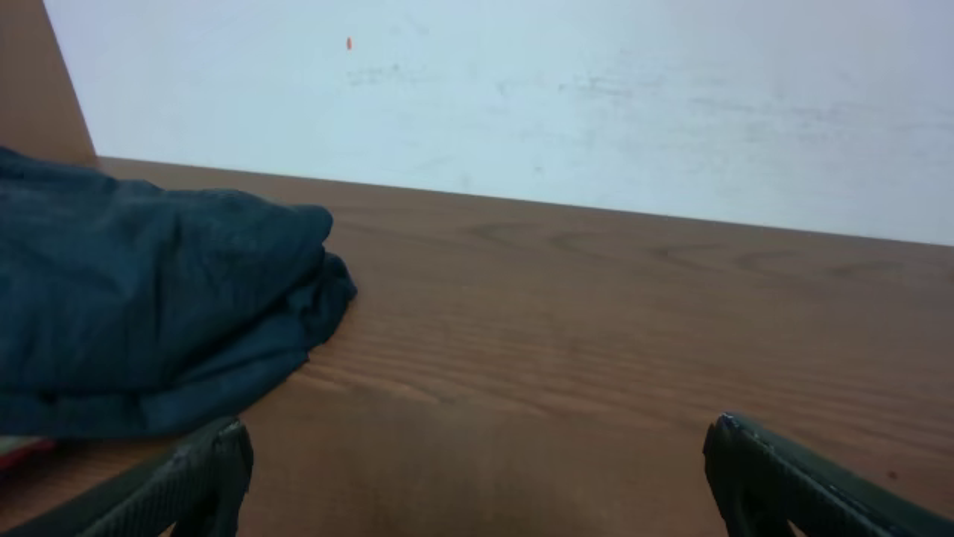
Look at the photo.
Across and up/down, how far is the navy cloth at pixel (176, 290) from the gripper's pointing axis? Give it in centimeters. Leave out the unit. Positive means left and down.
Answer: (16.4, 5.2)
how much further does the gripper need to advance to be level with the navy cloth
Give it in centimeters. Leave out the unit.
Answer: 15.7
